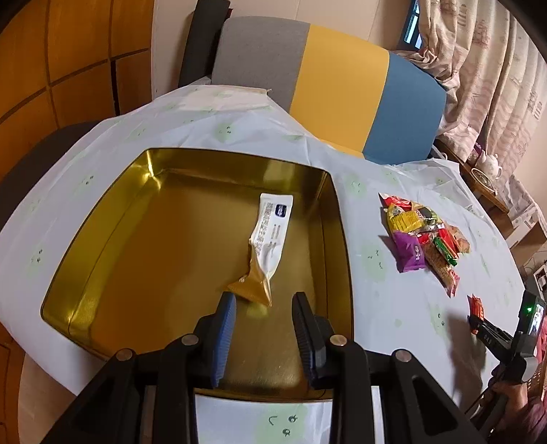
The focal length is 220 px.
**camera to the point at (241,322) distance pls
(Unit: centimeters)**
approx. 19.6 cm

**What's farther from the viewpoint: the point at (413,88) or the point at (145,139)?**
the point at (413,88)

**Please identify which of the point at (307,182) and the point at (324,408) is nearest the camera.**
the point at (324,408)

